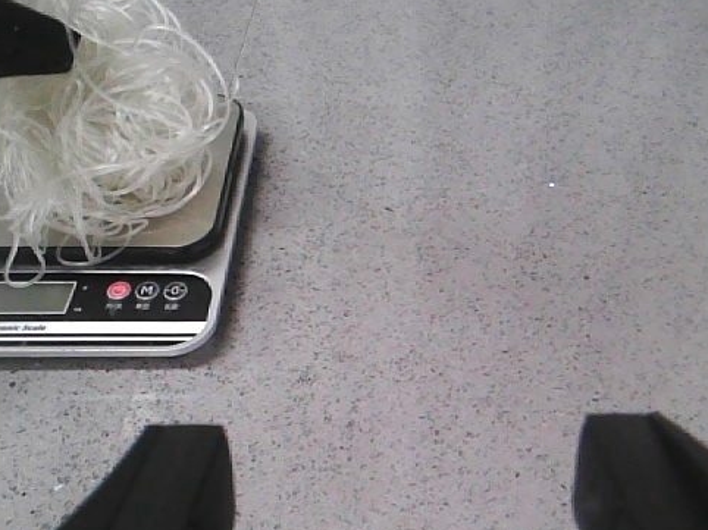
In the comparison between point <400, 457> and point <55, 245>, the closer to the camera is point <400, 457>.
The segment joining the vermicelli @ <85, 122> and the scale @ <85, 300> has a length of 9 cm.
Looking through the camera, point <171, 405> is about 36 cm away.
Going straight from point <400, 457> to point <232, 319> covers 12 cm.
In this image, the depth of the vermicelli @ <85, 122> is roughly 38 cm.
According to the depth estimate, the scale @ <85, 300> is 38 cm from the camera.
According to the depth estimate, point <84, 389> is 37 cm from the camera.
